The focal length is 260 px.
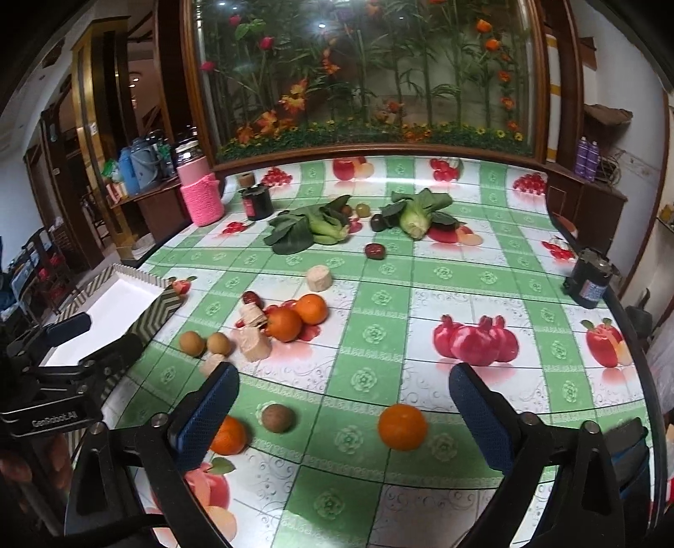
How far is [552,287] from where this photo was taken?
0.253 m

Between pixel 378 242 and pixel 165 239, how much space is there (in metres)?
0.450

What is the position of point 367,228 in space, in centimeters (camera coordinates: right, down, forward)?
(3.7, -9.6, 39.6)

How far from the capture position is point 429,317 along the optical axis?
0.244m

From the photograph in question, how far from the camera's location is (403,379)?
0.197 meters

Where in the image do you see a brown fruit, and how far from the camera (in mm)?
(277, 417), 163 mm

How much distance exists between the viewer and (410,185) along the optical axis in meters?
0.479

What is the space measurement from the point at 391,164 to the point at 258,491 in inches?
21.47

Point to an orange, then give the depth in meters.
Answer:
[402, 426], 0.142 meters

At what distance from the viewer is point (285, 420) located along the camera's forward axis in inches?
6.47

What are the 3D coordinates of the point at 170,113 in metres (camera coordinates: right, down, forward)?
(-1.034, -1.054, 1.014)

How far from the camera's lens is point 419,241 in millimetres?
352

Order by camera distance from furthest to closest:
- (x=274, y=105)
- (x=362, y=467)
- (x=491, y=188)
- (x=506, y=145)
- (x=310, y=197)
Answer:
1. (x=274, y=105)
2. (x=506, y=145)
3. (x=310, y=197)
4. (x=491, y=188)
5. (x=362, y=467)

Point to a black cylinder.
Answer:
(590, 280)

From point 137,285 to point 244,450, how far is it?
333 mm

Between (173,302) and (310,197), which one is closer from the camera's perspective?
(173,302)

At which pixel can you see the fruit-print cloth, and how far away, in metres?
(464, 295), 0.261 metres

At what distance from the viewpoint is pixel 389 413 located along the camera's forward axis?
153 mm

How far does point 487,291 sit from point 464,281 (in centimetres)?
3.0

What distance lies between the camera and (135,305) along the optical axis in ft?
0.959

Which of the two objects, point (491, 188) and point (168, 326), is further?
point (491, 188)
